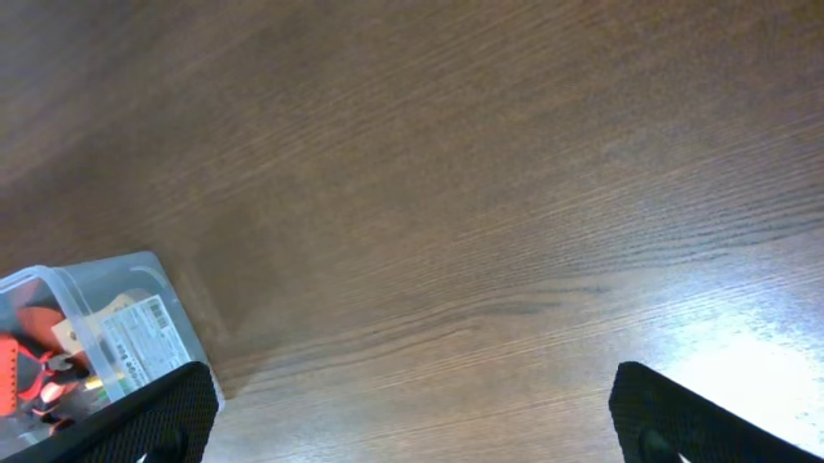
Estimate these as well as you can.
Tell me whether the jaws would still fall short of the printed label once pushed 18 in along their axis. Yes or no?
no

left or right of the gripper, the printed label?
left

